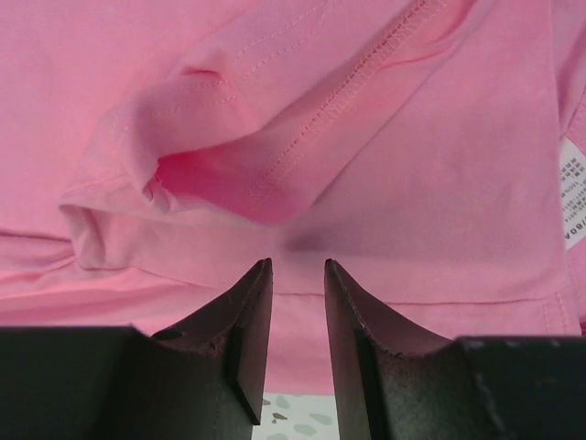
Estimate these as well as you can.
Q: To grab the small white tag at (572, 159), should the gripper head left or right in the camera's view?
A: Right
Q: Should a hand pushing the small white tag at (572, 159) toward the gripper rest on its right side, camera's view?
A: Yes
